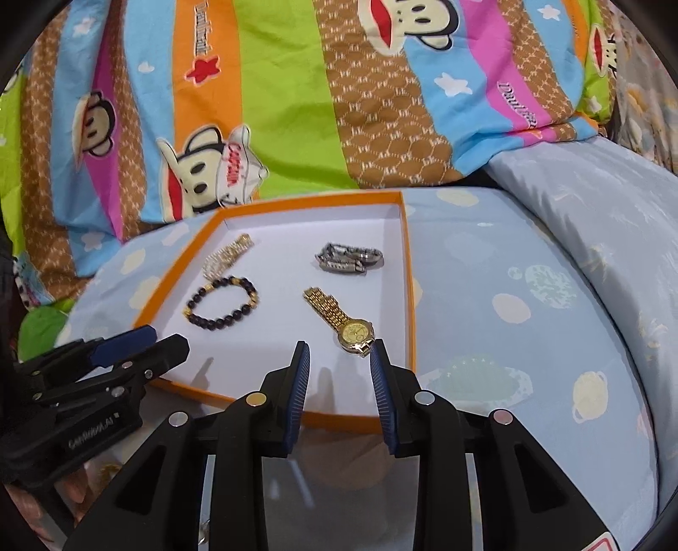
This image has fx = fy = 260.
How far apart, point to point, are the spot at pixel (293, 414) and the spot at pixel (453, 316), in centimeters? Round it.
~13 cm
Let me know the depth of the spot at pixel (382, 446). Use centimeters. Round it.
12 cm from the camera.
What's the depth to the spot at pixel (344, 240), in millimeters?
About 244 mm from the camera.
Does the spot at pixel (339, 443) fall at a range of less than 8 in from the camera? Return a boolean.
true
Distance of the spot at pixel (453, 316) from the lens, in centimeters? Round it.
Depth: 17 cm.
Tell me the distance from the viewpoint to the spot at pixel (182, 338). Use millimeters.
Depth: 141 mm.
